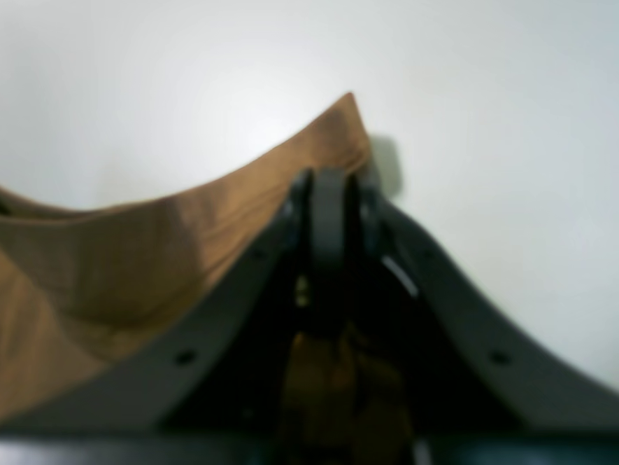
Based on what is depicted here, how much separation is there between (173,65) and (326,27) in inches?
2.78

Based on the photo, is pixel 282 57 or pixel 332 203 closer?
pixel 332 203

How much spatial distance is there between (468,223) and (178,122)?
0.399 feet

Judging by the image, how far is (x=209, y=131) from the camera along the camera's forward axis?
155 millimetres

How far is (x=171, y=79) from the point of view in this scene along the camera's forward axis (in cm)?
17.1

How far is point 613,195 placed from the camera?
0.320 ft

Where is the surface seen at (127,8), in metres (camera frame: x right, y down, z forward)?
(-0.088, -0.109, 0.194)

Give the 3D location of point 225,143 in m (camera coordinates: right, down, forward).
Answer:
(-0.031, -0.034, 0.150)

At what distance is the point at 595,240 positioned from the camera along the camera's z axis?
9.7cm

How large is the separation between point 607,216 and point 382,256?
65 millimetres

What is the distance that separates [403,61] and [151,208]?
0.11 metres

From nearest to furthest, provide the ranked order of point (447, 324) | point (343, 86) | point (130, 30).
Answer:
1. point (447, 324)
2. point (343, 86)
3. point (130, 30)

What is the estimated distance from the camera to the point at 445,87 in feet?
0.41

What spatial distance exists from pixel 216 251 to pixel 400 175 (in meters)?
0.07

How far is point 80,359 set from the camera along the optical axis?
0.15m

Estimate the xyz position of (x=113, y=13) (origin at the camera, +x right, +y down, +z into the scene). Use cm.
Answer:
(-9.6, -10.8, 19.7)

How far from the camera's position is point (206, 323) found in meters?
0.07

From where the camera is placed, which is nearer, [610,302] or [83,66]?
[610,302]

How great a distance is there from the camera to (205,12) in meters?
0.17

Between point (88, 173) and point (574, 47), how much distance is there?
191mm

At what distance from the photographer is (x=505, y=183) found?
10.9 centimetres

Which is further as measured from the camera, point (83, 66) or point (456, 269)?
point (83, 66)

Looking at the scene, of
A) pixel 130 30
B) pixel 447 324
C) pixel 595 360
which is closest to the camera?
pixel 447 324
